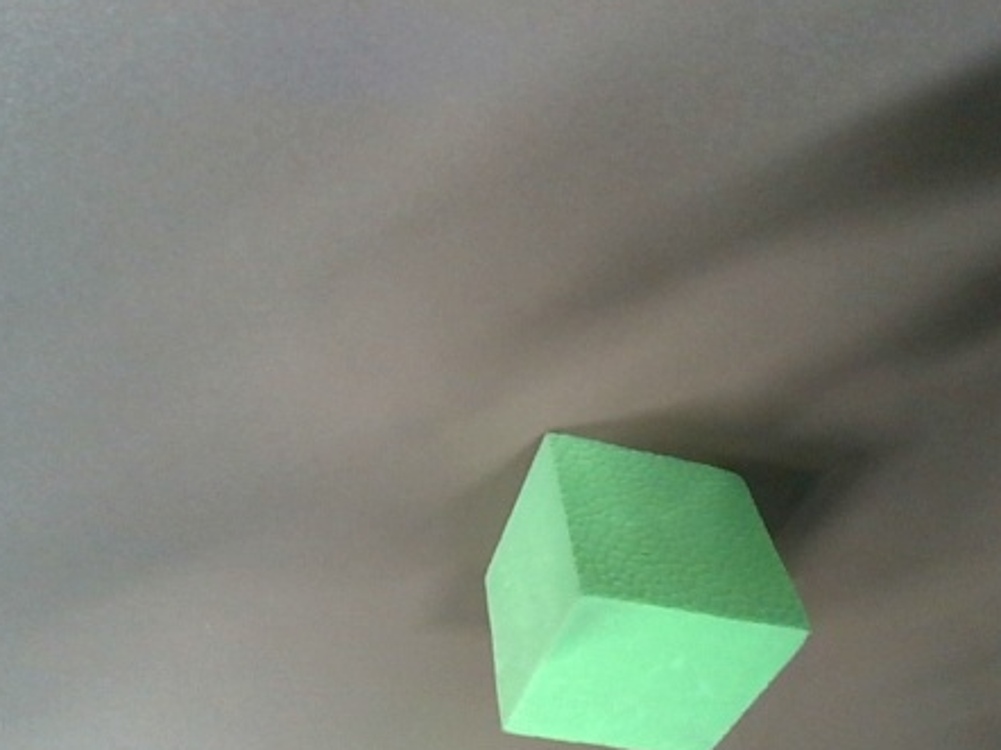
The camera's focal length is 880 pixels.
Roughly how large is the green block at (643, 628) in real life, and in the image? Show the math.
True span: about 8.0 cm
Edge pixels: (626, 749), (668, 458)
Span in the image = sqrt((668 - 626)^2 + (749 - 458)^2) = 294 px
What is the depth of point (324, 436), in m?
0.236
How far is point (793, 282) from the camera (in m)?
0.213
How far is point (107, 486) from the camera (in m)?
0.243
